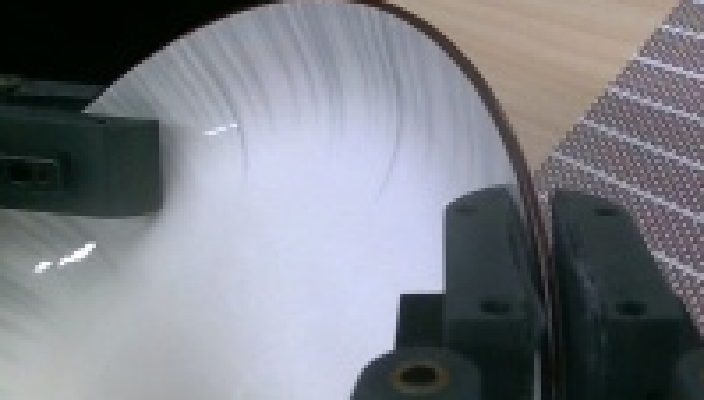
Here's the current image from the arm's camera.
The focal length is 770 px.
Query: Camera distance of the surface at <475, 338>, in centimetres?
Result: Roughly 7.5 centimetres.
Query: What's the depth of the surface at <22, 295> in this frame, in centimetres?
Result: Roughly 19.9 centimetres.
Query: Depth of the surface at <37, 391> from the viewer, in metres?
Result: Roughly 0.197 metres.
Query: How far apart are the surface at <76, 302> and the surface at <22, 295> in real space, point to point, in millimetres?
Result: Roughly 13 millimetres.
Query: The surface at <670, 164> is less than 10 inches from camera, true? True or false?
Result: True.
